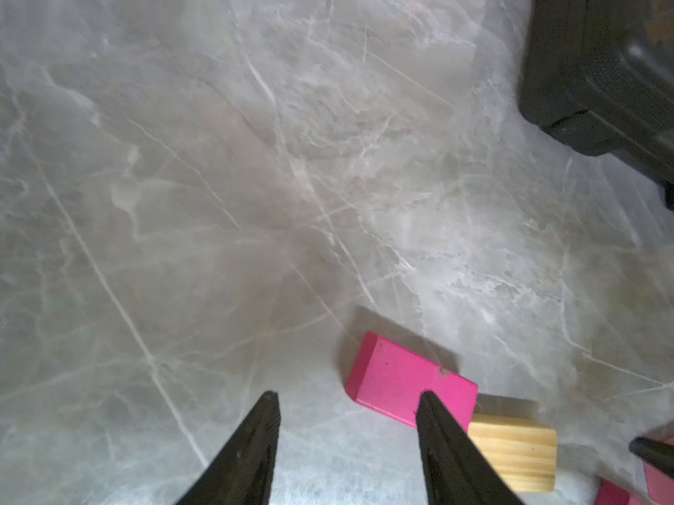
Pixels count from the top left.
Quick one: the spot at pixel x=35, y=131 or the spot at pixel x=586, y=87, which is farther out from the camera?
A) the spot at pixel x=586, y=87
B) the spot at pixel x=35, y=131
A
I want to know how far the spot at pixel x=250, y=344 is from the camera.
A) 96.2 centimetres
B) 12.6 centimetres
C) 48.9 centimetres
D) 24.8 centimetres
B
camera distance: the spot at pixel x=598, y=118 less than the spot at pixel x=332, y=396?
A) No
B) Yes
A
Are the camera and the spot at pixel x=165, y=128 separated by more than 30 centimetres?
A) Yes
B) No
B
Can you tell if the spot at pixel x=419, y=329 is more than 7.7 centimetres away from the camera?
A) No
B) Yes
B
